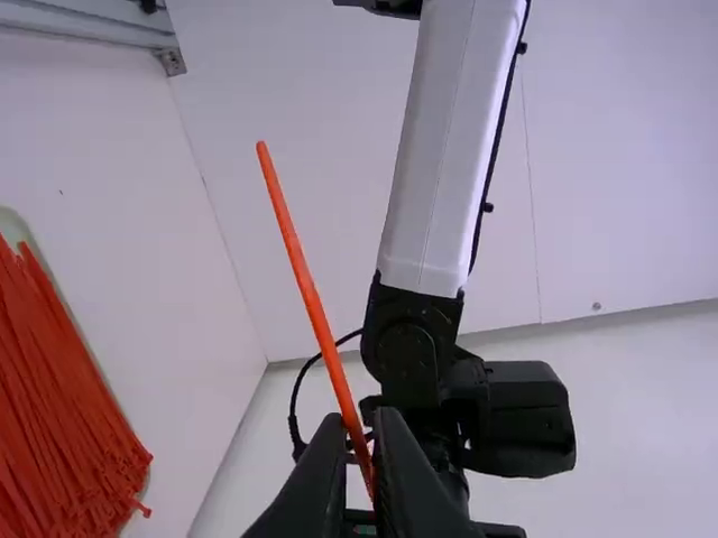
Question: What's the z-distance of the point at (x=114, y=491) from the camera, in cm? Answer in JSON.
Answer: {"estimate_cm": 48.9}

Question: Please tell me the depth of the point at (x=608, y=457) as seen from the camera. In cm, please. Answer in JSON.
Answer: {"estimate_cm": 63.0}

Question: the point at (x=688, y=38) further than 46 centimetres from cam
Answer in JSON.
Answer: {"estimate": true}

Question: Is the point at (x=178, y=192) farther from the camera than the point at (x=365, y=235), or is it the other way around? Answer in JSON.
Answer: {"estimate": "point at (x=365, y=235)"}

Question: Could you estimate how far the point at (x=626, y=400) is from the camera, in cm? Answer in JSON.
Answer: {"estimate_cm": 71.6}

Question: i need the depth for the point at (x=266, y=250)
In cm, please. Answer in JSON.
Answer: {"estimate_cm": 89.7}

